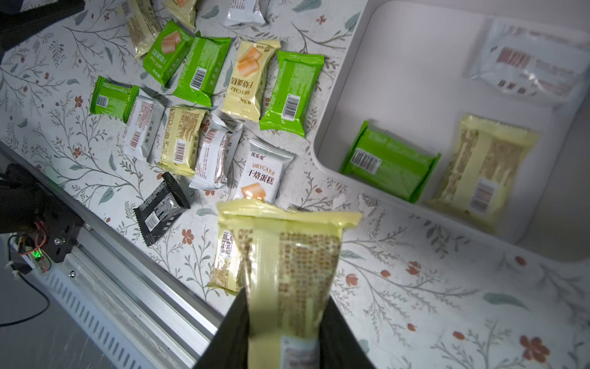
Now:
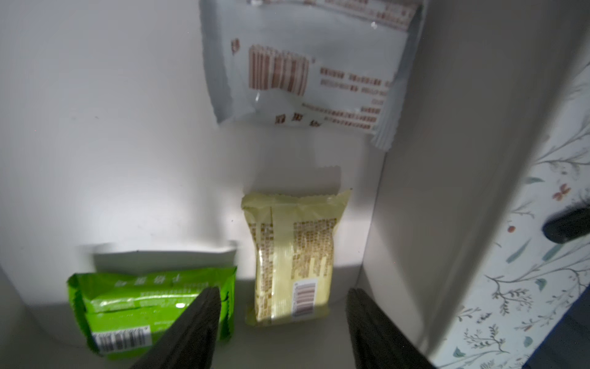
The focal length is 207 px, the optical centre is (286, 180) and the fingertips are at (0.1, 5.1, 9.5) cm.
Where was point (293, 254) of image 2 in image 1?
[486, 155]
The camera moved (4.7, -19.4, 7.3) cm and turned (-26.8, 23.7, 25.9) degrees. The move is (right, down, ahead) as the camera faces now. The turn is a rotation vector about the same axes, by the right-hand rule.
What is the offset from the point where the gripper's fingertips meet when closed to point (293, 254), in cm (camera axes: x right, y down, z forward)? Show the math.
Match in image 1: (486, 155)
Lens distortion: small
Without the rotation = (486, 155) rotated by (26.8, -23.7, -25.9) degrees = (343, -6)
Disparity in y = -6 - 254 = -260 px
Pixels from centre = -6 - 180 = -186 px
Depth = (focal length * move down - pixels from centre * move ahead) / disparity = (207 * (-19.4) - (-186) * 7.3) / (-260) = (-4015.8 - (-1357.8)) / (-260) = -2658 / (-260) = 10.2 cm
Right of the camera ≈ 0.3 cm
Down from the camera ≈ 3.4 cm
From the fingertips = (right, down, depth) - fingertips = (0.3, 3.4, 10.2) - (0.1, 5.1, 9.5) = (0.2, -1.7, 0.7) cm
Between the fingers? maybe
